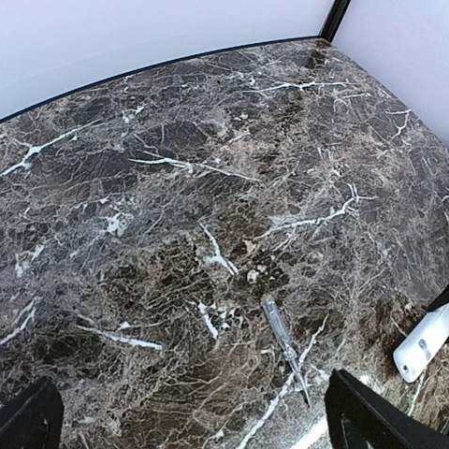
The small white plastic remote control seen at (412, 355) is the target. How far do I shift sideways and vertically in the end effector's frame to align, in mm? 245 right, 155 down
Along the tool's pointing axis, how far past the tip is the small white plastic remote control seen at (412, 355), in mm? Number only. 131
